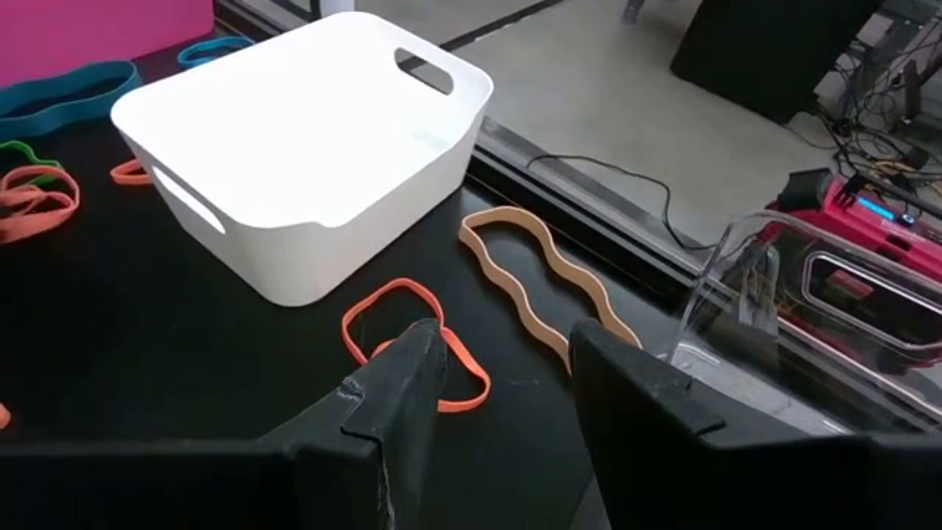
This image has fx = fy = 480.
[request] Seen through the front of a slide of this image, which side holds the pink basket at (61, 34), left or right?
1: right
2: left
[reply] 2
[request] Is it true that the part of the pink basket at (61, 34) is anywhere but the right half of the image?
1: no
2: yes
[reply] 2
